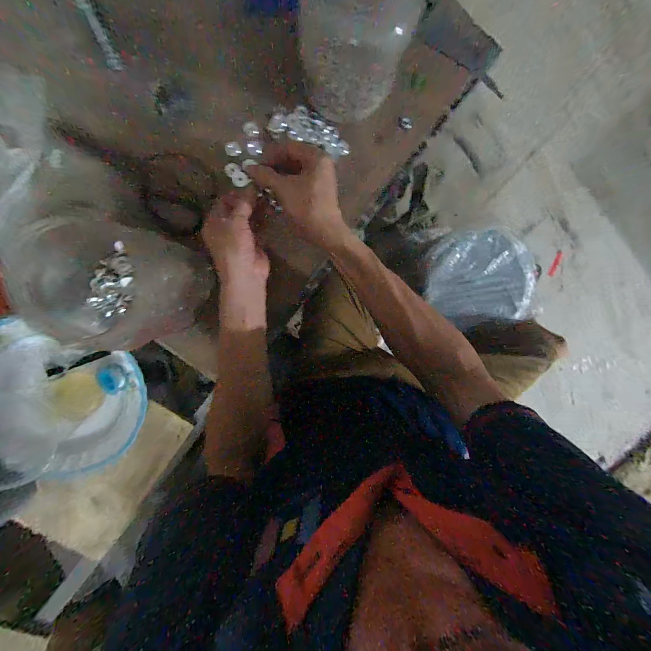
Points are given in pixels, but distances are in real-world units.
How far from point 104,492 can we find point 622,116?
1.668 meters

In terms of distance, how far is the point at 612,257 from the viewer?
3.346ft

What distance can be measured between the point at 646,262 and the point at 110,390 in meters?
1.599

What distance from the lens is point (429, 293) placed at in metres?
0.721

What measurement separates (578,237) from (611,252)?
0.396 feet

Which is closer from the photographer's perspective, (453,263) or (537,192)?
(453,263)

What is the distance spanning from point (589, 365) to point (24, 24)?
6.263 feet

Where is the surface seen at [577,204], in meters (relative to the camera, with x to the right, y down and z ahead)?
(0.936, -0.451, 1.028)

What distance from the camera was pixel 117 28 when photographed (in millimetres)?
363

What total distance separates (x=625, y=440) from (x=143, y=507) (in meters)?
1.887

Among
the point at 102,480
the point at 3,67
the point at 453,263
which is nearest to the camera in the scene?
the point at 3,67

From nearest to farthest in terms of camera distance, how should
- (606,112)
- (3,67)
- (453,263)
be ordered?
(3,67) → (453,263) → (606,112)

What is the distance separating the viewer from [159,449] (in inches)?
18.12

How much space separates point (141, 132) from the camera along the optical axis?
39.6cm

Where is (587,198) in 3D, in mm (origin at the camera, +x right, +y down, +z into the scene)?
(941, -456, 991)

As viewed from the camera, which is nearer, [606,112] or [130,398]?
[130,398]

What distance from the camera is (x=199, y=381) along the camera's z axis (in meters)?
0.454

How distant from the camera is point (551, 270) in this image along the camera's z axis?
1124 mm

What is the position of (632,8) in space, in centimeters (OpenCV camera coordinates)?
(94.7, -97.8, 85.3)

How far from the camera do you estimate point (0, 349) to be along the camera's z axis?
415 mm

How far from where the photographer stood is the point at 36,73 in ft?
1.169

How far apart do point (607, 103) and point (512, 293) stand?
82.5 cm

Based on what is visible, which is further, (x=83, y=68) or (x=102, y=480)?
(x=102, y=480)
